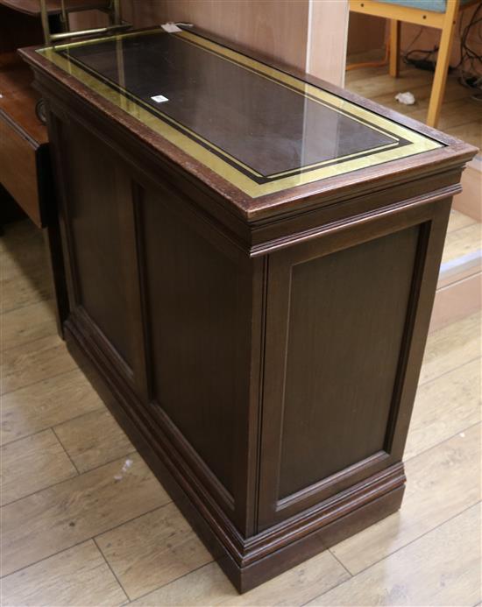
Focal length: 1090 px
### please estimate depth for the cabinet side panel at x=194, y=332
202.6 centimeters

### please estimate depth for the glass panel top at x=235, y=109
197.2 centimeters

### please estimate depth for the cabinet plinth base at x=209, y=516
213.4 centimeters

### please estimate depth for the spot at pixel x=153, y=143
186.4 centimeters

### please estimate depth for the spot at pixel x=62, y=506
227.7 centimeters

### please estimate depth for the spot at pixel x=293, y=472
205.8 centimeters

